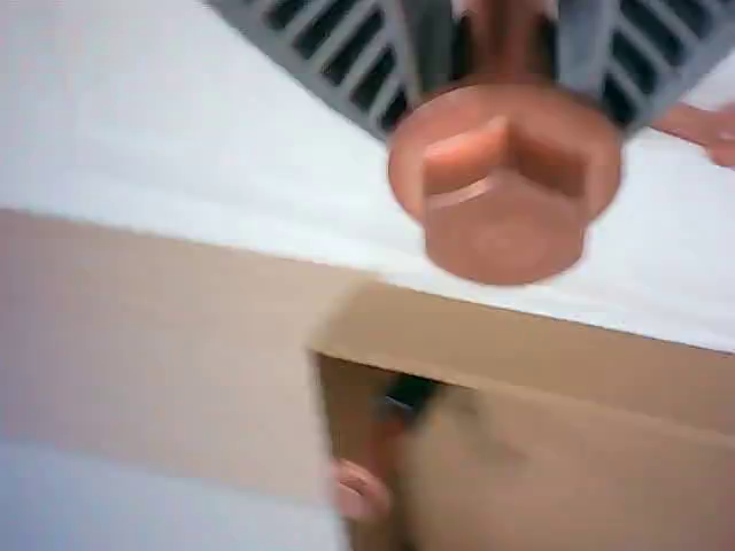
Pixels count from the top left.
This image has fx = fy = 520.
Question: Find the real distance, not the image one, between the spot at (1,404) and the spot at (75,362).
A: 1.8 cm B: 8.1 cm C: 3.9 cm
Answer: C: 3.9 cm

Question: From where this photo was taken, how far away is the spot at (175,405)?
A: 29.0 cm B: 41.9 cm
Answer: A: 29.0 cm

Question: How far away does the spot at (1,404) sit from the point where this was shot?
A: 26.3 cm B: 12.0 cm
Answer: A: 26.3 cm

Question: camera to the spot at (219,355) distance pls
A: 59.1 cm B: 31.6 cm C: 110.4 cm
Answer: B: 31.6 cm

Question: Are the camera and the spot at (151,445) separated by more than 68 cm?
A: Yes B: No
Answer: B: No

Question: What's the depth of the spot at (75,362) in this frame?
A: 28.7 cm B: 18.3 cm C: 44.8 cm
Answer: A: 28.7 cm

